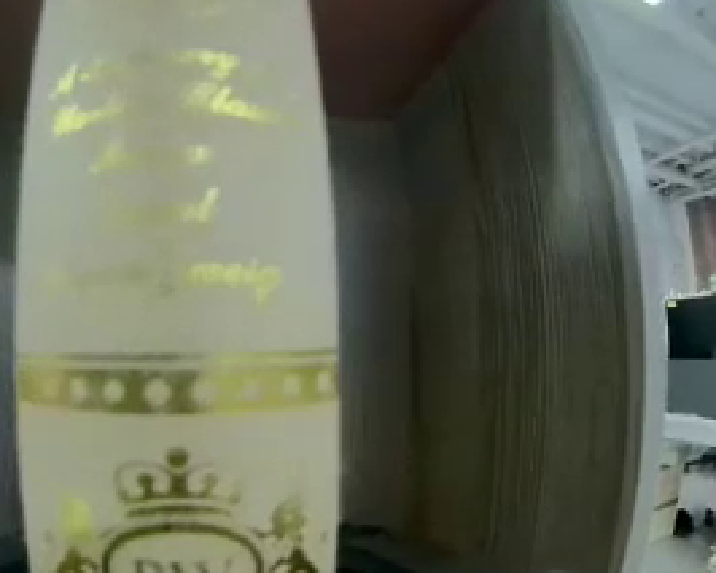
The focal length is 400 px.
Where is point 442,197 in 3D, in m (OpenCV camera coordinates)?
(0.041, -0.042, 0.204)

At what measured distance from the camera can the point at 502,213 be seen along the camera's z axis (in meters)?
0.164

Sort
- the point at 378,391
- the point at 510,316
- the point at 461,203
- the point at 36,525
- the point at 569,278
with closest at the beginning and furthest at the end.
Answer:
the point at 36,525 → the point at 569,278 → the point at 510,316 → the point at 461,203 → the point at 378,391

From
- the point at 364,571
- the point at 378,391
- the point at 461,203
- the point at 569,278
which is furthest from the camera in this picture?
the point at 378,391

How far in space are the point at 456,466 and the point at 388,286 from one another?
0.321 ft

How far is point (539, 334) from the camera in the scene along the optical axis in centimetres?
14.6

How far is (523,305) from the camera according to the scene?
0.154 metres

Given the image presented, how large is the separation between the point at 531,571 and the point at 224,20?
0.588ft

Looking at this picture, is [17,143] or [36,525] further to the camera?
[17,143]

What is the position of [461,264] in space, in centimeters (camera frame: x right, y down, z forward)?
(4.6, -1.0, 19.0)

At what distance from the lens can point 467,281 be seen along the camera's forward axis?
187 mm

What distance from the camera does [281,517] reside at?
4.9 centimetres

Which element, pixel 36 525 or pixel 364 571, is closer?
pixel 36 525

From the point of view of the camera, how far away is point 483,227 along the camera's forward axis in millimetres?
176

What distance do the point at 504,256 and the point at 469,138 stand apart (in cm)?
5.4

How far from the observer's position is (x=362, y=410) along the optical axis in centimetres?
21.6

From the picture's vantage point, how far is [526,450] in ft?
0.477

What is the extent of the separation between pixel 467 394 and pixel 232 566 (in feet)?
0.500

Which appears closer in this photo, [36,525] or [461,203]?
[36,525]

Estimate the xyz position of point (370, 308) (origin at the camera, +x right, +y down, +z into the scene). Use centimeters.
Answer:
(0.7, 1.1, 22.5)

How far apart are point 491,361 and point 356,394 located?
7.6cm

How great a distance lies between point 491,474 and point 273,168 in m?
0.154

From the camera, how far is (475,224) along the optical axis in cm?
18.0
